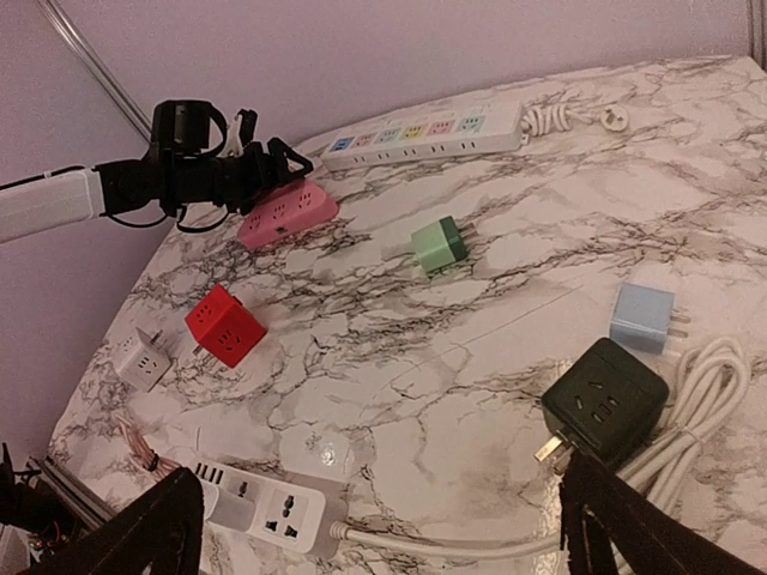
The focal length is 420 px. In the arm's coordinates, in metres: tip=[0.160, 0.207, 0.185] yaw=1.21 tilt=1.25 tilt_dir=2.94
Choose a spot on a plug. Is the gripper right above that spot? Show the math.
Plug: pixel (603, 407)
Spot straight below the gripper: (506, 548)
Offset right in the image ≈ 0.074 m
Offset up in the image ≈ 0.057 m
Image right, in the arm's axes = (cos(yaw), sin(yaw)) = (cos(1.21), sin(1.21)) = (0.353, 0.936)
Image up, in the arm's axes = (-sin(yaw), cos(yaw)) = (-0.936, 0.353)
Move = offset right * image right + offset up * image up = 0.074 * (0.353, 0.936) + 0.057 * (-0.936, 0.353) = (-0.027, 0.089) m
Target = tip + move = (0.160, 0.207) + (-0.027, 0.089) = (0.133, 0.296) m
Length of the move = sqrt((-0.027)^2 + 0.089^2) = 0.093 m
Lined up (within 0.02 m)? 0.093 >= 0.02, so no
